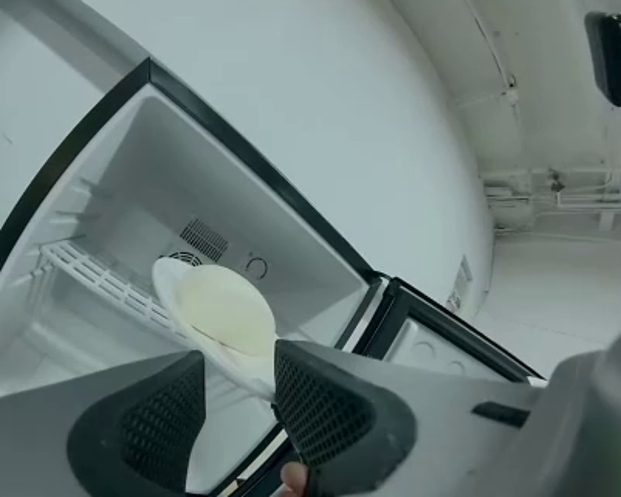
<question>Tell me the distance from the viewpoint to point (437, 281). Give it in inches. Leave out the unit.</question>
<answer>63.3</answer>
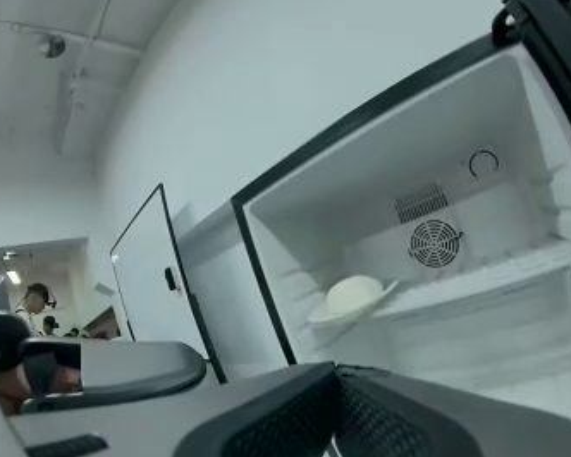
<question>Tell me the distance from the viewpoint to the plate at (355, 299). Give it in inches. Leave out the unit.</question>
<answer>13.2</answer>
